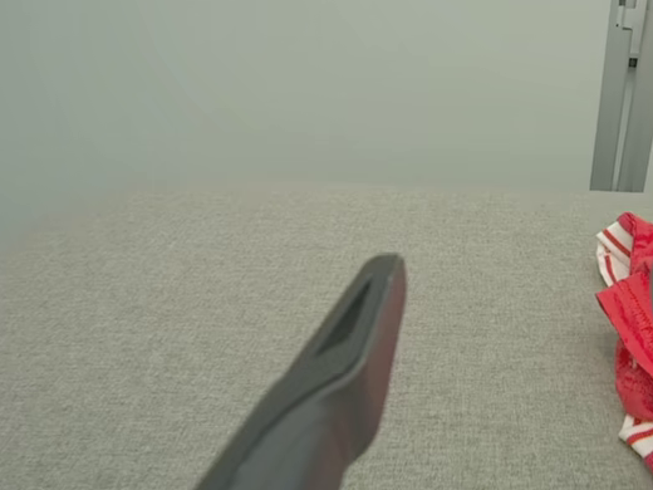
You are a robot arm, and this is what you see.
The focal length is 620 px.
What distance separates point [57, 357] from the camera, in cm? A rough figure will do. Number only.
36
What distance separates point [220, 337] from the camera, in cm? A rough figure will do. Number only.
36
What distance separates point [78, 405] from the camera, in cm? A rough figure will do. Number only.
33
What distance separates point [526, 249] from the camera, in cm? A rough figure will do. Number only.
40
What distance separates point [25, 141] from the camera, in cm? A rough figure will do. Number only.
99
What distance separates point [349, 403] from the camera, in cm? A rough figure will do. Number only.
8
